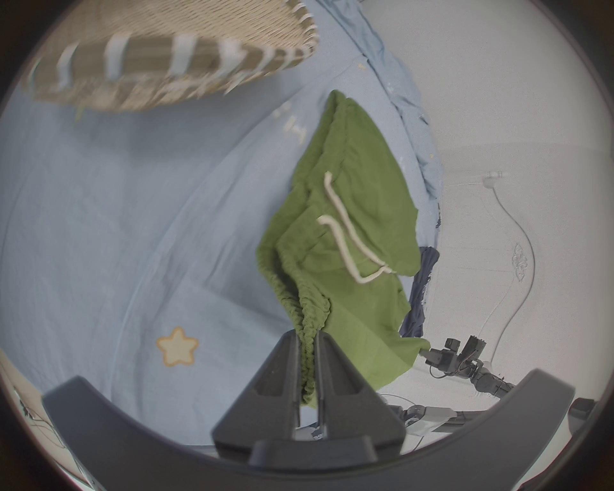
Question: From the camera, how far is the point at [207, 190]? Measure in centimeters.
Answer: Approximately 11.4cm.

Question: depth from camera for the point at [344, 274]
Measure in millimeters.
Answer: 208mm, roughly.

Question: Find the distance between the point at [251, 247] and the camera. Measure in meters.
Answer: Roughly 0.143m from the viewpoint.

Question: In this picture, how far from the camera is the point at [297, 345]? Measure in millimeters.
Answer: It's 75mm away.

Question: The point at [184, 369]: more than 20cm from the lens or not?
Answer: no

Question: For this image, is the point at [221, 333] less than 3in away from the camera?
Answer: no

